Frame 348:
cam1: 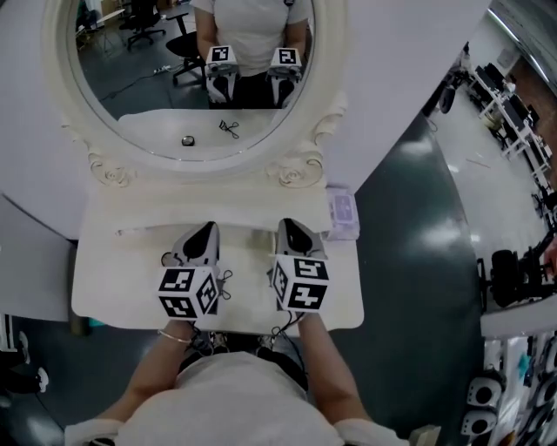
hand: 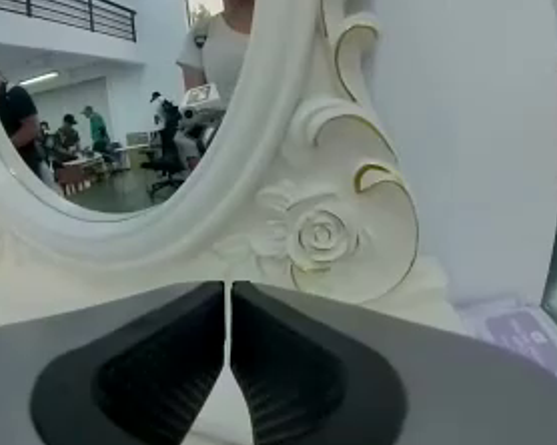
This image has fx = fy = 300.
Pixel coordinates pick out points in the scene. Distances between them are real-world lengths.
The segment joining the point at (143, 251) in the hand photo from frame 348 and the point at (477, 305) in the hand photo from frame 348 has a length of 34.1 cm.
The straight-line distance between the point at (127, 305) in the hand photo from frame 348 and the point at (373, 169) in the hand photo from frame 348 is 20.9 cm.
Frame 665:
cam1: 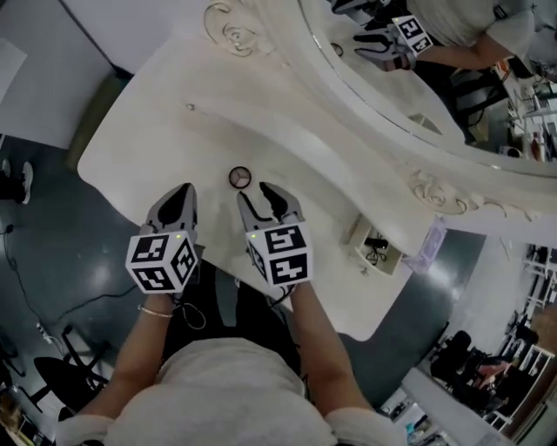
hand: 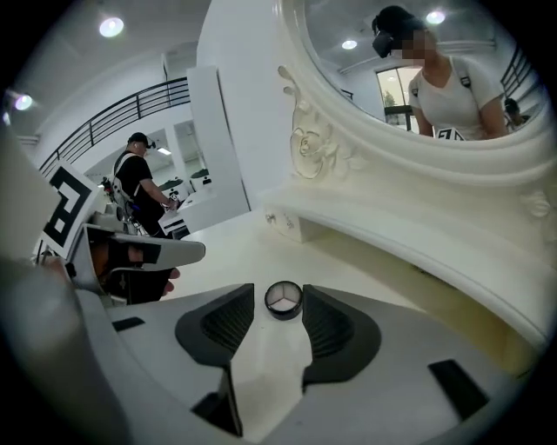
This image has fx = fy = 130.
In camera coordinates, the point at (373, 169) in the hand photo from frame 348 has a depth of 24.4 cm.
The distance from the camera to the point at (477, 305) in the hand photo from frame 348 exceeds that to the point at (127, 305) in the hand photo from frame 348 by 20.7 cm.
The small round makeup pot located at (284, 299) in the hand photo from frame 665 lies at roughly 15.0 cm from the camera.
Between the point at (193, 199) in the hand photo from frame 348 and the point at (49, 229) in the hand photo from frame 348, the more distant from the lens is the point at (49, 229) in the hand photo from frame 348.
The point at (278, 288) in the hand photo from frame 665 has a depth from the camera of 16.6 cm.
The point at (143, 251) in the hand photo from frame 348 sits 29.1 cm from the camera.
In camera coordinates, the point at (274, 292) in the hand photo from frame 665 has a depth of 16.2 cm.
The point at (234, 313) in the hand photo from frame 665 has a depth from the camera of 7.7 cm.
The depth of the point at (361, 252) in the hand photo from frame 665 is 20.9 cm.
